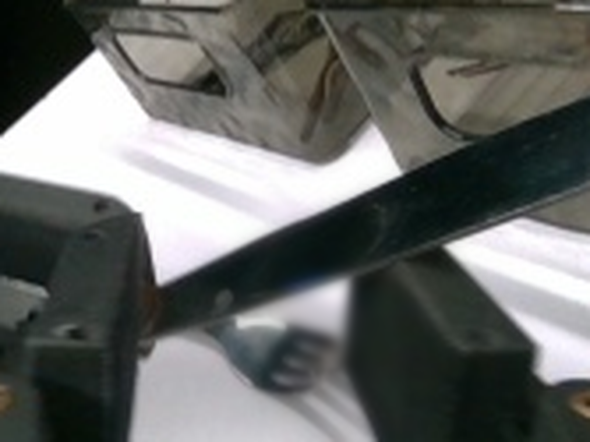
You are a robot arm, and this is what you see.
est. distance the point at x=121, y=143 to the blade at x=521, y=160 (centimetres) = 34.1
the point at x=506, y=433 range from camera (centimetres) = 7.0
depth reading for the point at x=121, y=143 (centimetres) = 40.8
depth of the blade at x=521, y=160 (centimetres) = 9.1
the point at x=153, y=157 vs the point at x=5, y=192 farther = point at x=153, y=157
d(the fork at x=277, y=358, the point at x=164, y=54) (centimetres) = 15.3
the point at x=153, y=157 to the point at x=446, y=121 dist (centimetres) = 18.7
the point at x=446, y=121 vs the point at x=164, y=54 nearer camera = point at x=446, y=121
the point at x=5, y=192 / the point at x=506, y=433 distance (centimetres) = 10.8
